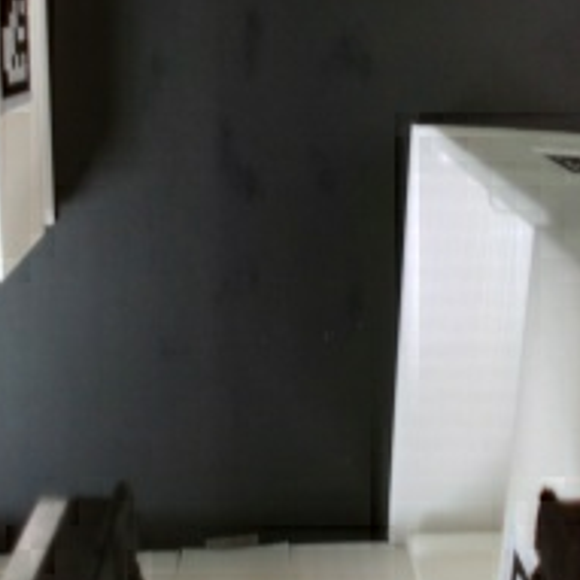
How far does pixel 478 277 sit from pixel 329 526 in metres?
0.096

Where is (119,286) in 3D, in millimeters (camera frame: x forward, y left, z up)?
(206, 72, 1)

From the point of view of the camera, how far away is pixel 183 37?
0.190 m

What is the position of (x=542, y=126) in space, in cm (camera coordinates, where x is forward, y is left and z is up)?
(20.5, -10.9, 4.0)

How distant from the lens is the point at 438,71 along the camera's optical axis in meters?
0.199

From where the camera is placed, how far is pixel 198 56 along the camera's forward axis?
192mm

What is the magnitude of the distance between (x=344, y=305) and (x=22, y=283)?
0.136 meters

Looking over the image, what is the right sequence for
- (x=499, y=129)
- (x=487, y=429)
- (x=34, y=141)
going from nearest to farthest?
(x=34, y=141)
(x=499, y=129)
(x=487, y=429)

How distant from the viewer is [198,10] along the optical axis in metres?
0.189

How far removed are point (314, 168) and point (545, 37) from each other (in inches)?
4.01

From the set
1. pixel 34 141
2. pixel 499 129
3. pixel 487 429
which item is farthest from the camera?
pixel 487 429

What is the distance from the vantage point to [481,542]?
234 mm

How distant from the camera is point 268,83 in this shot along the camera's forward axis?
0.641 feet

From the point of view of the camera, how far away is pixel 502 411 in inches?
8.96

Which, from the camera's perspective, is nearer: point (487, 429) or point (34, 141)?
point (34, 141)

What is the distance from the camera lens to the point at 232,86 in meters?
0.195

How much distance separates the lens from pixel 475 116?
203mm

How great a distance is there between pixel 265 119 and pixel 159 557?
4.90 inches

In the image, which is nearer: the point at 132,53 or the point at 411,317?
the point at 132,53

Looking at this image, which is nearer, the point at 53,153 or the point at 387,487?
the point at 53,153

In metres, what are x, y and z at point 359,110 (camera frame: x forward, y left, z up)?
(0.199, -0.029, 0.042)

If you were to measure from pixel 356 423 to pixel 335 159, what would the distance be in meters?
0.071

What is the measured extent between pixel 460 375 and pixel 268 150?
0.106 meters
